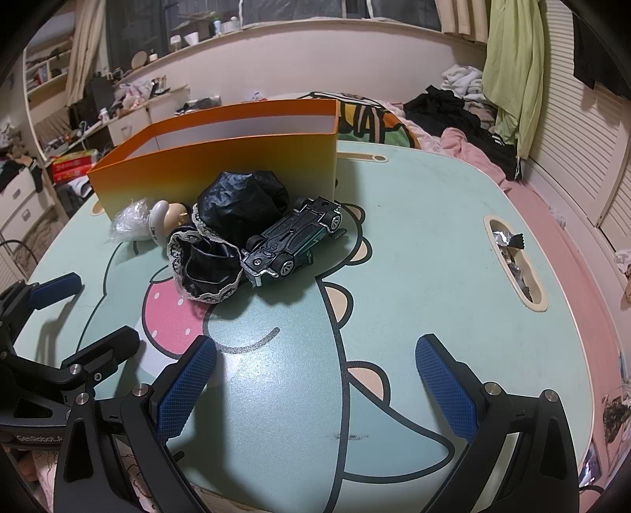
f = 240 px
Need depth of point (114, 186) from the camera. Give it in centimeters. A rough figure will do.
~15cm.
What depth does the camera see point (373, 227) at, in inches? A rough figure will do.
~7in.
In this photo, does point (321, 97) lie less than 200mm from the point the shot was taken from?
No.
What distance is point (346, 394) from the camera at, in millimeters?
~100mm.
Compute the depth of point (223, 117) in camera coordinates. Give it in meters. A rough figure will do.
~0.22m.
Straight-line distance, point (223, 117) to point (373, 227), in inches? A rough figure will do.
~8in.
